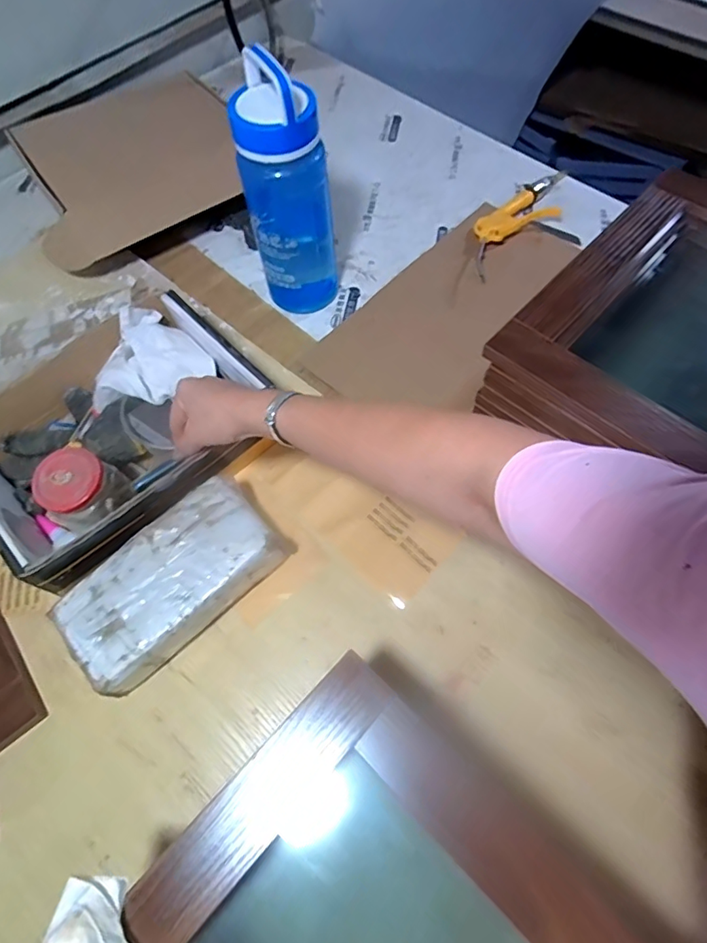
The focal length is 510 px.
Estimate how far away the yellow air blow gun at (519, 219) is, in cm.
78.6
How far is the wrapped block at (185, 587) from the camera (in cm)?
51.3
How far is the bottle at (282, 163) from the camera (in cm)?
62.3
